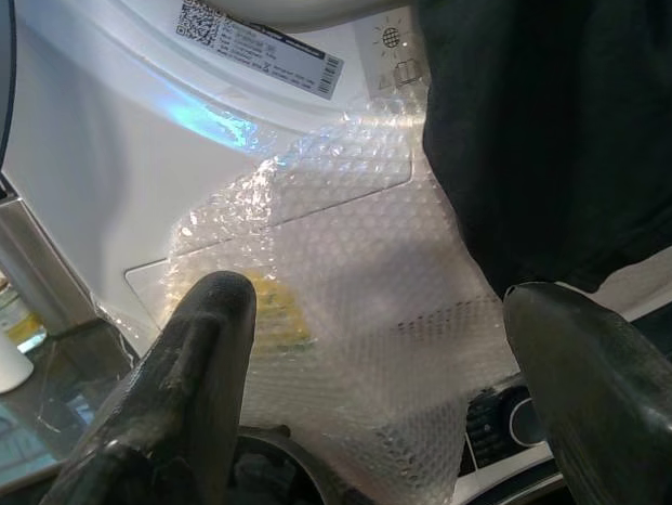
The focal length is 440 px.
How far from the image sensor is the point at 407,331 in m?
0.287

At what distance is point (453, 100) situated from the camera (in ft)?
0.634

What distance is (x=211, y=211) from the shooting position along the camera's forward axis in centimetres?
22.9

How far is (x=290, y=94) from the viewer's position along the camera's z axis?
0.752 ft

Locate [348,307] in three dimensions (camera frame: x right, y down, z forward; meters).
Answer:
(0.008, 0.034, 0.266)

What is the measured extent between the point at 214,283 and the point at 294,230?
14.9cm

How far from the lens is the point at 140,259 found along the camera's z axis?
23.8 centimetres

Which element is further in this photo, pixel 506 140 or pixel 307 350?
pixel 307 350

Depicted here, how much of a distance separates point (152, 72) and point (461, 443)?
34.9cm

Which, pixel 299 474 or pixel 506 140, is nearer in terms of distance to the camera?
pixel 506 140

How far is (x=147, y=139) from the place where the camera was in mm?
211

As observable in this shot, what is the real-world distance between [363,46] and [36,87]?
157 mm

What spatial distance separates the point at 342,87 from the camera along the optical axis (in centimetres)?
23.6

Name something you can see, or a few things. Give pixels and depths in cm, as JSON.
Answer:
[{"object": "white label", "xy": [259, 40], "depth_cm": 22.0}]

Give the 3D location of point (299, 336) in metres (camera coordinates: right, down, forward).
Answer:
(-0.022, 0.052, 0.267)

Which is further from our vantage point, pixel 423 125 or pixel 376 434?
pixel 376 434

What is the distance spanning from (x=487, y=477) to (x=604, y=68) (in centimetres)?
34.7

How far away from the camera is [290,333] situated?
0.869ft
